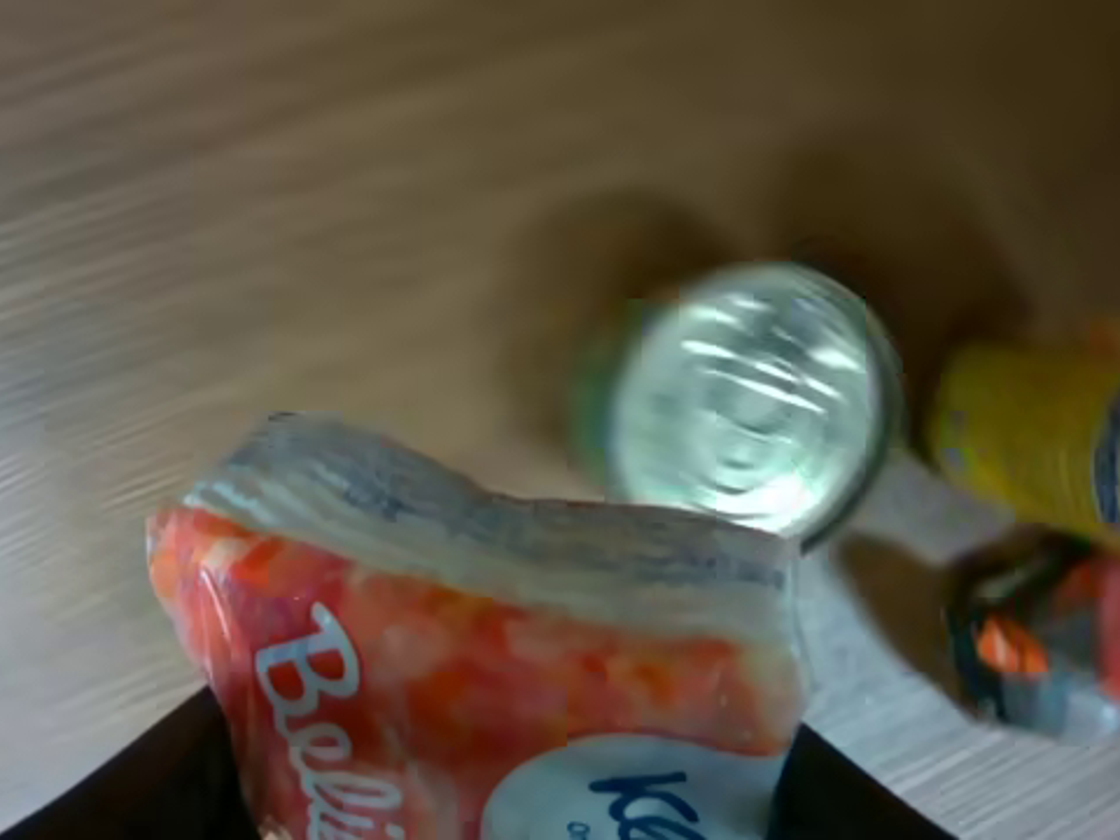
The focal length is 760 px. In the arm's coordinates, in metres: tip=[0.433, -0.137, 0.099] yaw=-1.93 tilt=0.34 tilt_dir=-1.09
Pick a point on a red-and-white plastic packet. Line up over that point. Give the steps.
Red-and-white plastic packet: at (493, 654)
Spot straight below the gripper: (391, 473)
Error right in the picture ≈ -0.005 m, after correcting for the viewing angle (in raw pixels, the point is right of the landing spot)
Error up in the picture ≈ 0.019 m, after correcting for the viewing angle (in raw pixels, the point is below the landing spot)
Picture right, in the arm's axes = (cos(yaw), sin(yaw)) = (cos(-1.93), sin(-1.93)) = (-0.352, -0.936)
Picture up, in the arm's axes = (-sin(yaw), cos(yaw)) = (0.936, -0.352)
Move = error right * picture right + error up * picture up = -0.005 * (-0.352, -0.936) + 0.019 * (0.936, -0.352) = (0.020, -0.002) m
Target = tip + move = (0.433, -0.137) + (0.020, -0.002) = (0.453, -0.139) m
Length of the move = sqrt(0.020^2 + (-0.002)^2) = 0.02010 m
Lined up already (within 0.02 m)? 0.02010 >= 0.02, so no
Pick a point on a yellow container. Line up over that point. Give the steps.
Yellow container: at (1097, 444)
Spot straight below the gripper: (391, 473)
Error right in the picture ≈ 0.154 m
Error up in the picture ≈ 0.015 m
Picture right, in the arm's axes = (cos(yaw), sin(yaw)) = (cos(-1.93), sin(-1.93)) = (-0.352, -0.936)
Picture up, in the arm's axes = (-sin(yaw), cos(yaw)) = (0.936, -0.352)
Move = error right * picture right + error up * picture up = 0.154 * (-0.352, -0.936) + 0.015 * (0.936, -0.352) = (-0.040, -0.149) m
Target = tip + move = (0.433, -0.137) + (-0.040, -0.149) = (0.393, -0.286) m
Length of the move = sqrt((-0.040)^2 + (-0.149)^2) = 0.154 m
Lined up already (within 0.02 m)? 0.154 >= 0.02, so no
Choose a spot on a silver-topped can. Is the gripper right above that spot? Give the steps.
Silver-topped can: at (750, 402)
Spot straight below the gripper: (391, 473)
Error right in the picture ≈ 0.085 m
Error up in the picture ≈ 0.022 m
Picture right, in the arm's axes = (cos(yaw), sin(yaw)) = (cos(-1.93), sin(-1.93)) = (-0.352, -0.936)
Picture up, in the arm's axes = (-sin(yaw), cos(yaw)) = (0.936, -0.352)
Move = error right * picture right + error up * picture up = 0.085 * (-0.352, -0.936) + 0.022 * (0.936, -0.352) = (-0.009, -0.087) m
Target = tip + move = (0.433, -0.137) + (-0.009, -0.087) = (0.424, -0.224) m
Length of the move = sqrt((-0.009)^2 + (-0.087)^2) = 0.087 m
Lined up (within 0.02 m)? 0.087 >= 0.02, so no
